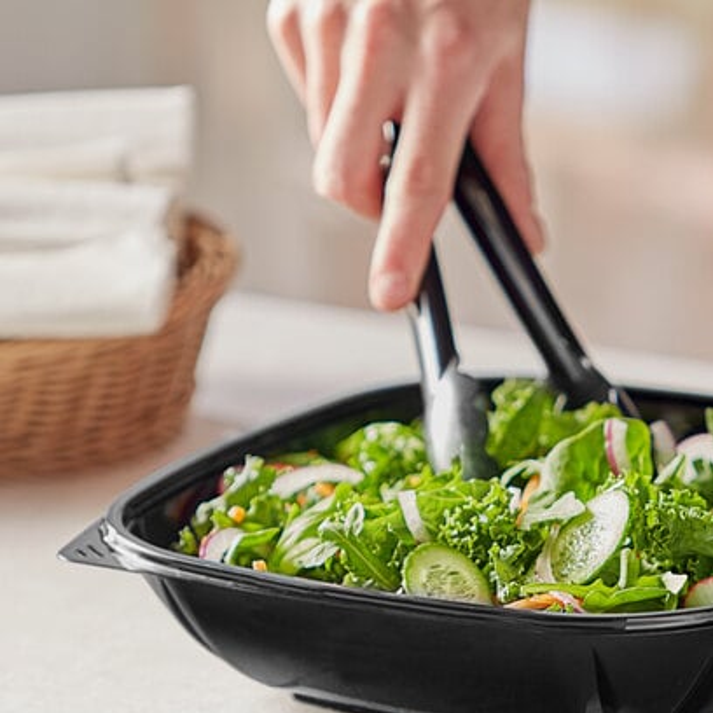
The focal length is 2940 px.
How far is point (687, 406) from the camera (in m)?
1.02
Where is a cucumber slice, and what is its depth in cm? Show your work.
Pixel: (591, 539)
Endpoints: (558, 581), (624, 491)
Apparent size = √((624 − 558)² + (581 − 491)²) = 112 px
Real size ≈ 3.3 cm
Depth = focal length × real size ÷ apparent size = 2940 × 3.3 ÷ 112 = 86.6 cm
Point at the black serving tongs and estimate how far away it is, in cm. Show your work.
Pixel: (446, 376)
Endpoints: (390, 121), (467, 474)
Apparent size = √((467 − 390)² + (474 − 121)²) = 361 px
Real size ≈ 12.1 cm
Depth = focal length × real size ÷ apparent size = 2940 × 12.1 ÷ 361 = 98.5 cm
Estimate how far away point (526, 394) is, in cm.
100.1
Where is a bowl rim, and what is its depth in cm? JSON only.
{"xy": [609, 623], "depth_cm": 82.4}
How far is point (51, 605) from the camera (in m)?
1.03
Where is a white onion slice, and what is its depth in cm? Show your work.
Pixel: (313, 477)
Endpoints: (269, 486), (359, 470)
Apparent size = √((359 − 269)² + (486 − 470)²) = 91 px
Real size ≈ 3.0 cm
Depth = focal length × real size ÷ apparent size = 2940 × 3.0 ÷ 91 = 96.9 cm
